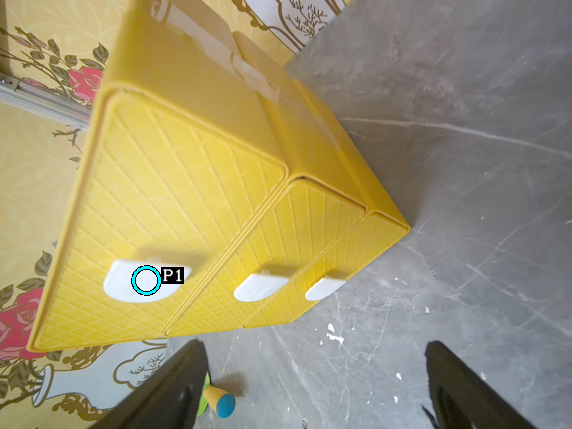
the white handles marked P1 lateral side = Left.
